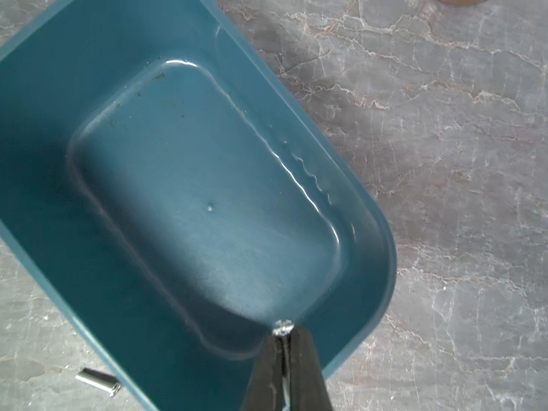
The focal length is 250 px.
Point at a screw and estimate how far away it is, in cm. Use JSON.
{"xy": [103, 381], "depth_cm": 19.7}
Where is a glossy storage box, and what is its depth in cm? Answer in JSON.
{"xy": [159, 182], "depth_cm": 20.1}
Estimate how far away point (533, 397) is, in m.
0.217
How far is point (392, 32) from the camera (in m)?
0.219
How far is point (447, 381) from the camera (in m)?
0.213
